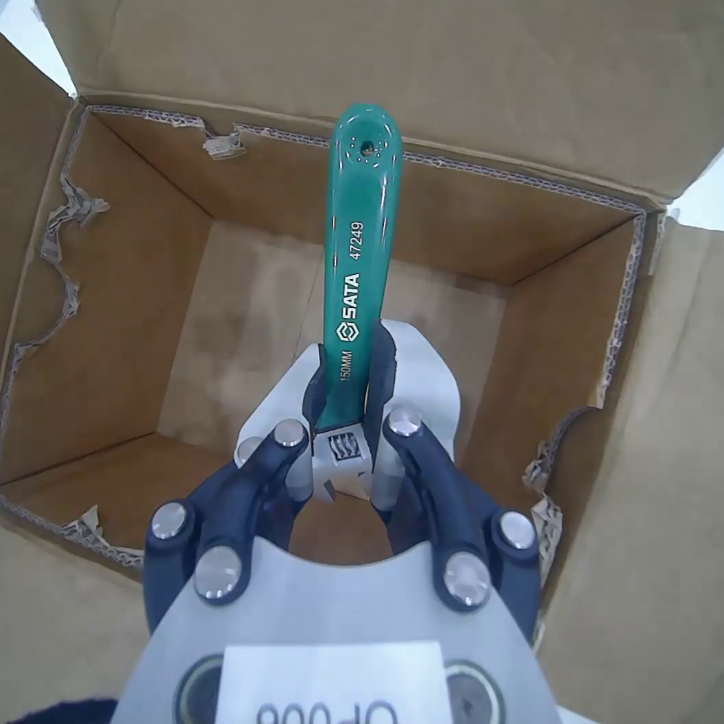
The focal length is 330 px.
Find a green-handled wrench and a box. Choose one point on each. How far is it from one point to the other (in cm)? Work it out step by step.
Green-handled wrench: at (366, 142), depth ~ 9.9 cm
Box: at (125, 247), depth ~ 22.5 cm
Gap in the image plane ~ 16.2 cm
Depth gap = 22.5 - 9.9 = 12.6 cm
Straight-line distance = sqrt(gap in the image plane**2 + depth gap**2) = sqrt(16.2**2 + 12.6**2) = 20.5 cm
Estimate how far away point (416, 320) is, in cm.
29.0
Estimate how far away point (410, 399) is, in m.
0.098
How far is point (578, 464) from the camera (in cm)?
14.9
